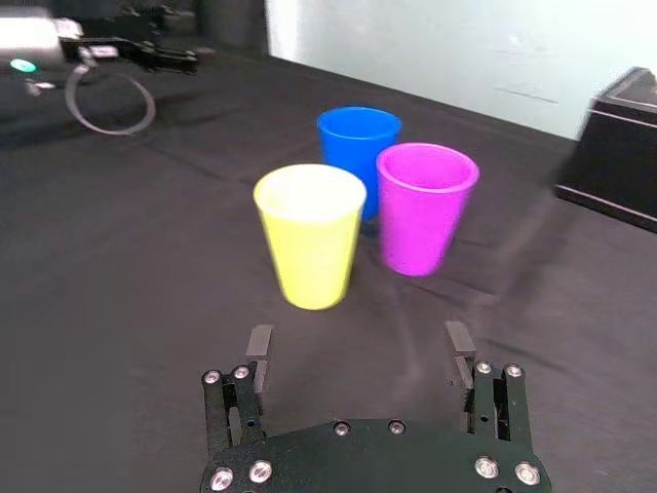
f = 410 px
The length of the yellow-green plastic cup near (309, 204) is about 9.4 cm.
The estimated length of the purple cup near (427, 180) is 9.3 cm.
Given the yellow-green plastic cup near (309, 204) and the blue cup near (352, 127), the farther one from the lens is the blue cup.
The span of the yellow-green plastic cup near (309, 204) from edge to edge is 5.8 cm.
